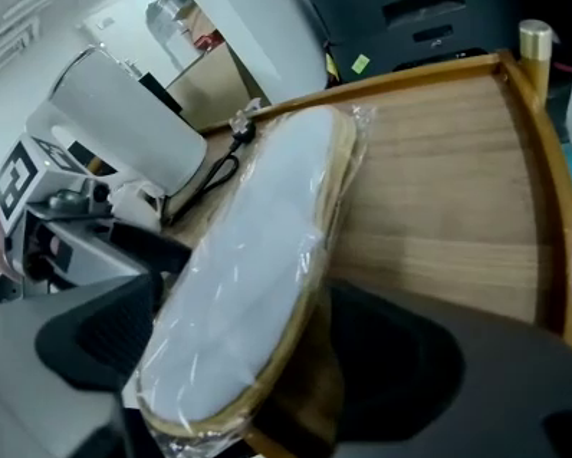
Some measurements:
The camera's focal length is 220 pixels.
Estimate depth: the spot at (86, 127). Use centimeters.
20.1 cm.
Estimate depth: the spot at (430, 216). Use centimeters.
12.2 cm.
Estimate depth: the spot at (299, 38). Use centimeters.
60.1 cm.
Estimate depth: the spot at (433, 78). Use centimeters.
15.0 cm.
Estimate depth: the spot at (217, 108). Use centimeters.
68.6 cm.
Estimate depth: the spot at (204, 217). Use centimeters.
25.0 cm.
